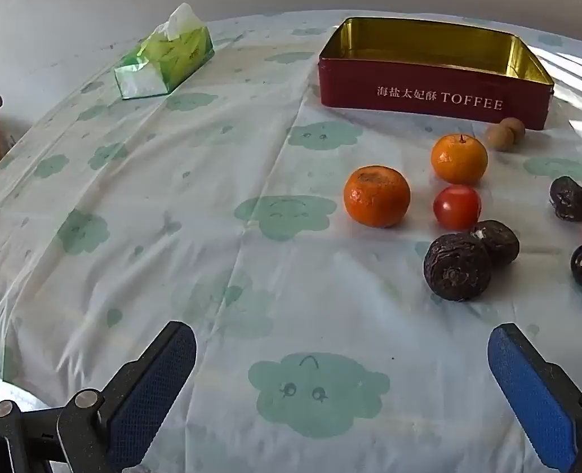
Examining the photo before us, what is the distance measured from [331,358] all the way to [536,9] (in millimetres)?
864

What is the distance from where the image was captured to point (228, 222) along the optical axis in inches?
9.53

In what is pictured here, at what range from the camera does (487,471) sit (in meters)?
0.11

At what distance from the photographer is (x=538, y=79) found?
0.27m

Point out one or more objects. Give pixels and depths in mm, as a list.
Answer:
- cloud-print tablecloth (227, 236): 234 mm
- green tissue box (166, 59): 398 mm
- red tomato (456, 207): 192 mm
- open red toffee tin (434, 96): 280 mm

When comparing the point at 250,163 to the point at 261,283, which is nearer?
the point at 261,283

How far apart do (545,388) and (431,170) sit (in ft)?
0.69

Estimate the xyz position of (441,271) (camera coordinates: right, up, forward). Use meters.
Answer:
(0.078, -0.019, 0.169)

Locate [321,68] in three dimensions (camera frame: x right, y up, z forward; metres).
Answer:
(0.026, 0.160, 0.301)

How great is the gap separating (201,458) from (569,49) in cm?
77.6

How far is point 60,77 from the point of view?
1047 mm

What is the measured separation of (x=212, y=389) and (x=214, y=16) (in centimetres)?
91.4

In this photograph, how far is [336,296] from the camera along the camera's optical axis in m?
0.19

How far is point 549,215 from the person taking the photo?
0.657 ft

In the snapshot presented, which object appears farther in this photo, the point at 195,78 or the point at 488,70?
the point at 195,78

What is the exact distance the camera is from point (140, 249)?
240 mm

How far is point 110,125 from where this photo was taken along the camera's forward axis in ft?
1.28
